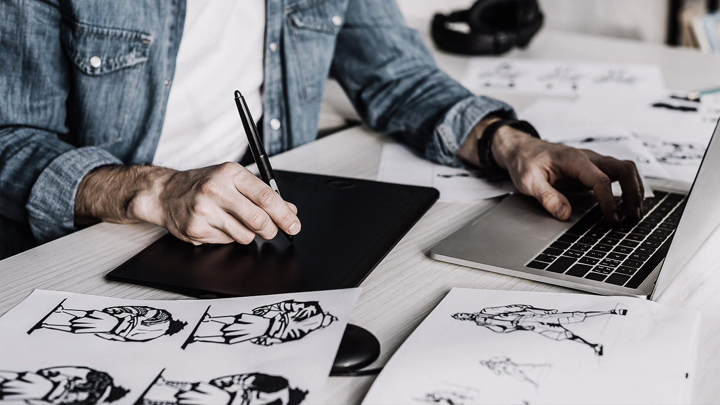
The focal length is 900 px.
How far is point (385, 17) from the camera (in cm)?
118.3
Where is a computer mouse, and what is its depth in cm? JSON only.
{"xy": [355, 350], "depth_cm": 64.5}
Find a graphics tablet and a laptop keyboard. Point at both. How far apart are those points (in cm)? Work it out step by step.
Graphics tablet: at (287, 265), depth ≈ 75.0 cm
Laptop keyboard: at (615, 244), depth ≈ 78.3 cm
Gap across the image ≈ 28.4 cm
Depth gap = 78.3 - 75.0 = 3.3 cm
Total distance = sqrt(gap across the image^2 + depth gap^2) = sqrt(28.4^2 + 3.3^2) = 28.6 cm
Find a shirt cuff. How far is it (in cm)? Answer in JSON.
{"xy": [62, 191], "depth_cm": 87.5}
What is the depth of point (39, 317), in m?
0.697
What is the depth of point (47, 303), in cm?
71.6
